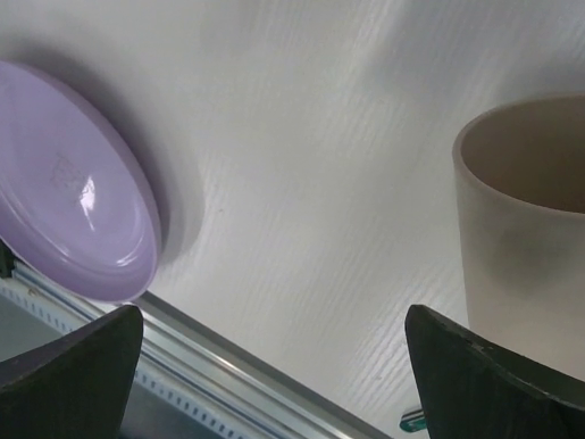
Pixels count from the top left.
To grab the cup, should the operator jog the gripper to the right or left, as seen in the camera image?
=> Right
Holding the cup still, which way must the gripper be shifted, right or left as the camera sees it, to end up at the cup?
=> Right
If I flick the purple plate located at [48, 171] sideways toward whichever left-or-right border of the image is closest, does it go left or right?
=> Left
